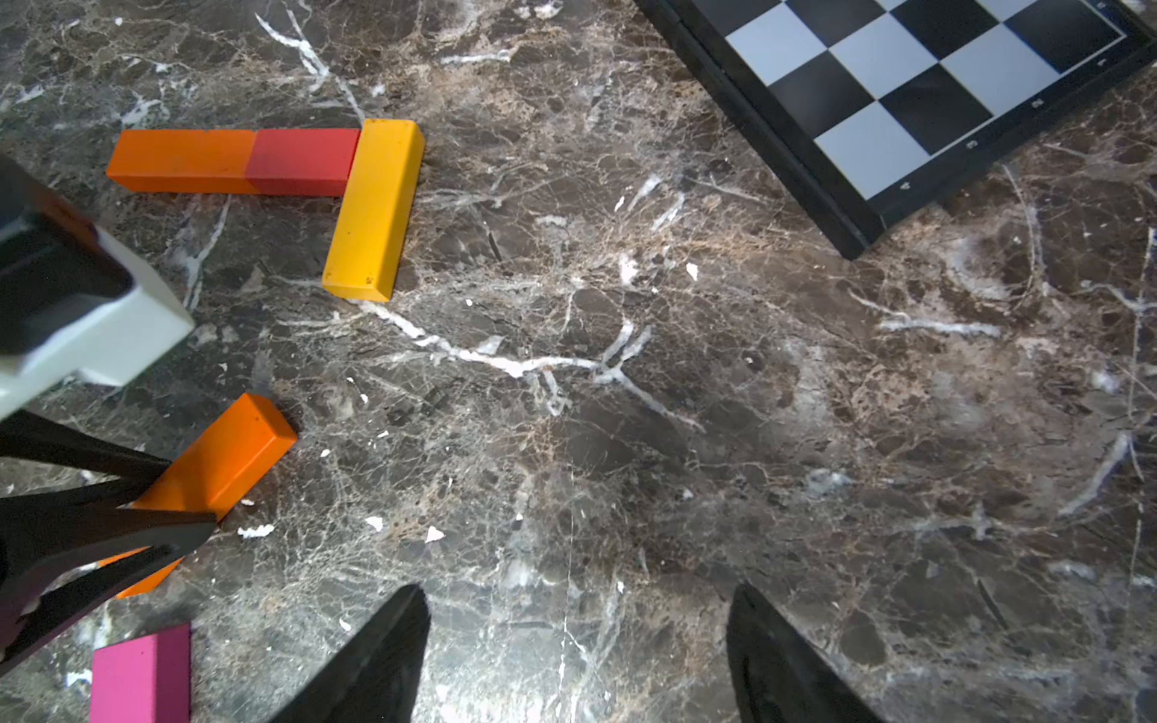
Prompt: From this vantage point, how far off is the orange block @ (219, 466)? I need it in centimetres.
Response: 18.1 centimetres

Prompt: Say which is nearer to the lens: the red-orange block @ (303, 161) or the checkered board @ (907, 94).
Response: the checkered board

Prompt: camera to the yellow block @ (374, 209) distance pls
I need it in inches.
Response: 8.0 inches

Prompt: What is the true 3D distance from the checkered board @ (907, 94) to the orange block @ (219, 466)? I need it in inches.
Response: 13.2 inches

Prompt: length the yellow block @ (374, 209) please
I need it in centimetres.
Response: 9.3 centimetres

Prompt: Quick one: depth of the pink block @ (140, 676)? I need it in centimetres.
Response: 16.5 centimetres

